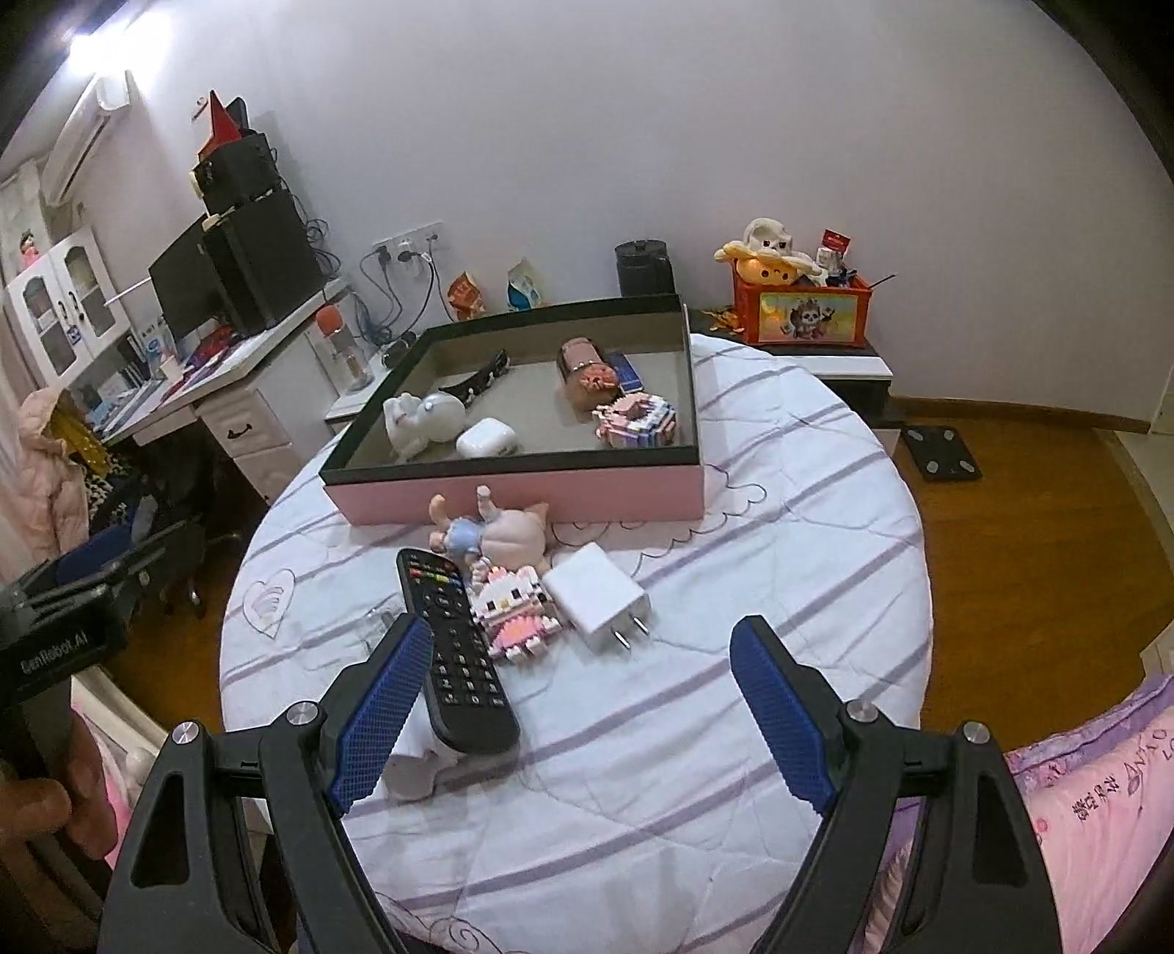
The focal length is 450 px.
If the camera image is displayed rotated a half-turn, which side, left or right, would the white plush toy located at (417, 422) be on relative to the white charger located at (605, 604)? -> Right
Moving your eyes upward from the bottom of the picture, which do you hit first: the white charger or the white plush toy? -> The white charger
If you rotated this photo by 180 degrees, would the white plush toy be the lower of the two, compared with the black remote? -> Yes
If you're looking at the white charger in the image and want to look at the white plush toy next, which way do you shift your gaze, right or left? -> Left
Is the sign of range_to(the white plush toy) minus range_to(the black remote) positive or negative? -> Positive
Would a camera move just long enough to touch the white plush toy be too short to touch the black remote? -> No
